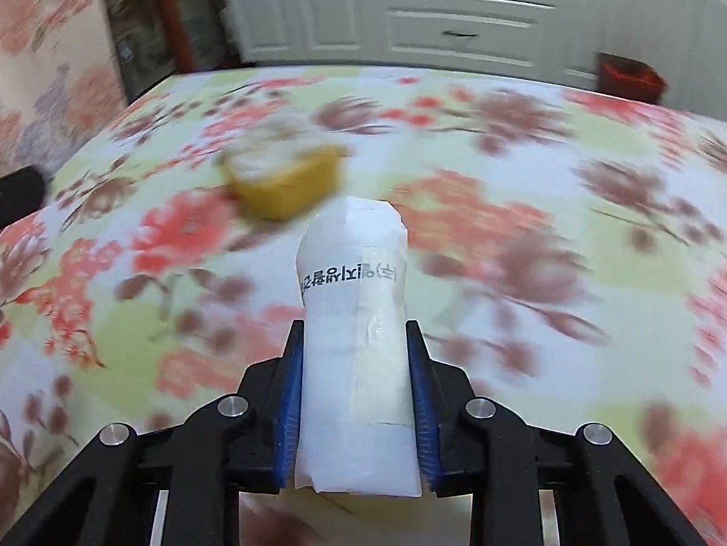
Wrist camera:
the white paper-wrapped packet span across (inches) = 1.1
lens-to-flowered cloth near (648, 272) distance (inches) = 5.7
the white paper-wrapped packet depth (inches) = 3.1
Distance (the flowered cloth near (648, 272), the white paper-wrapped packet near (355, 444)) (inches) = 6.2
